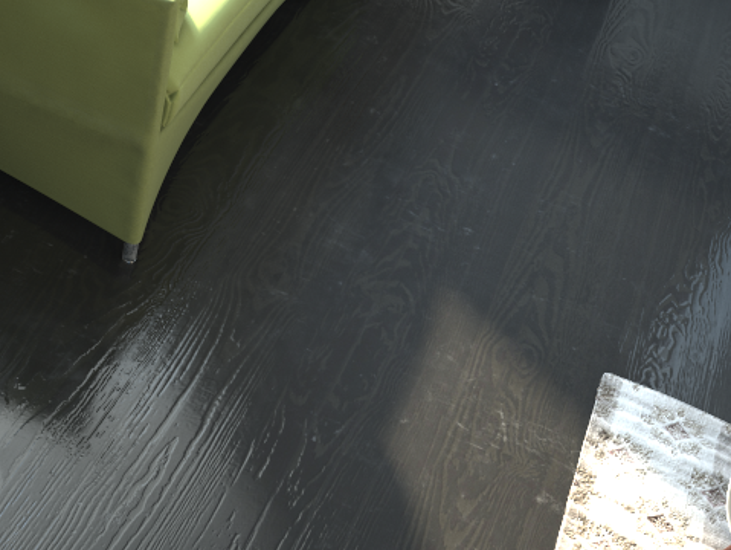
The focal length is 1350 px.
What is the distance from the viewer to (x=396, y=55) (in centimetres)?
368

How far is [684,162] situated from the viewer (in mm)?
3683

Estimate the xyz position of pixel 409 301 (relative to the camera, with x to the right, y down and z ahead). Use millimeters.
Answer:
(94, 57, 2928)

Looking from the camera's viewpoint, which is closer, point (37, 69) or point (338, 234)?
point (37, 69)

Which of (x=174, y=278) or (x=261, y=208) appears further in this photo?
(x=261, y=208)

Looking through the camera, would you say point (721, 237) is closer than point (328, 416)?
No

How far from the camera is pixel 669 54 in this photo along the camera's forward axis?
13.6 feet

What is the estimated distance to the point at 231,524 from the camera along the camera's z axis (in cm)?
234

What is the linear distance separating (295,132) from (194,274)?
621 millimetres

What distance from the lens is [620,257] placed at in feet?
10.7

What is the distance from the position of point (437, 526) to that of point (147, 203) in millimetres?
852

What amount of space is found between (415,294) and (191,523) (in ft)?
2.77

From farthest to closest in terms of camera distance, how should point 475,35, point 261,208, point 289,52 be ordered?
1. point 475,35
2. point 289,52
3. point 261,208

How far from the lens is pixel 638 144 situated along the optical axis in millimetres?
3686

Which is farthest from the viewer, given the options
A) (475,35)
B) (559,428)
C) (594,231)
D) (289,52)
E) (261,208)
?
(475,35)

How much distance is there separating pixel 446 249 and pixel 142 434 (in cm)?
95

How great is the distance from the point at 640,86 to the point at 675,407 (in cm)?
134

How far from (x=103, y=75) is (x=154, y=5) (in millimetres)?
201

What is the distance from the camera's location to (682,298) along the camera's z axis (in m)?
3.22

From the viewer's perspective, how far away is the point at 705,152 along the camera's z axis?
12.3 ft

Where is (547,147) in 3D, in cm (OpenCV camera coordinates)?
(47, -33, 355)

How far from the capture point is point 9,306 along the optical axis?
258cm

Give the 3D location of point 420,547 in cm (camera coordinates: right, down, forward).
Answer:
(10, 49, 243)
